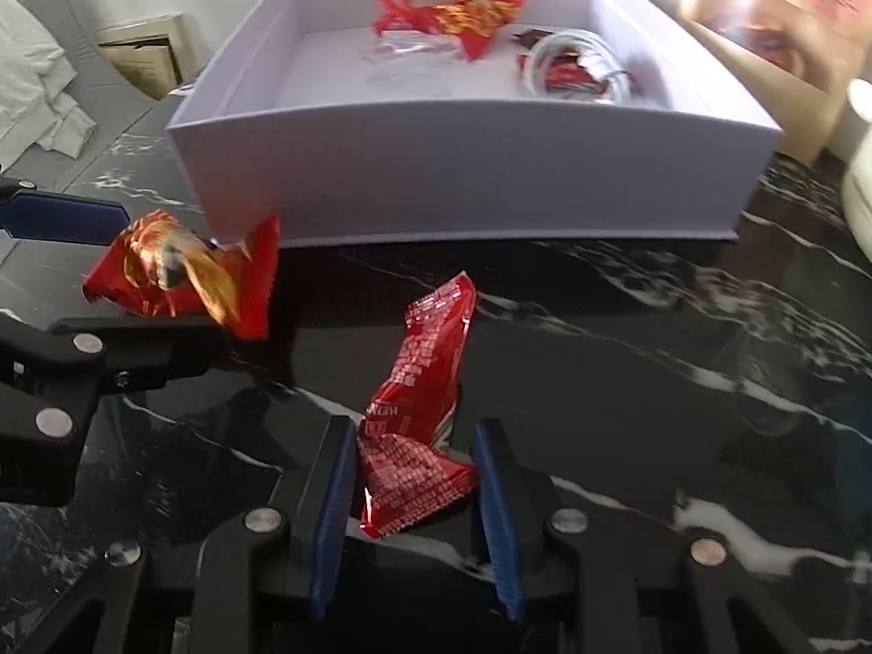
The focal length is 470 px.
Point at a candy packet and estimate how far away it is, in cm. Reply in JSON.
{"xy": [413, 479], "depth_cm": 10.6}
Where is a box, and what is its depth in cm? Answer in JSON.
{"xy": [315, 116], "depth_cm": 13.1}
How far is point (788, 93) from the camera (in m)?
0.183
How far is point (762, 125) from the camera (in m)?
0.127
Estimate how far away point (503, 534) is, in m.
0.077
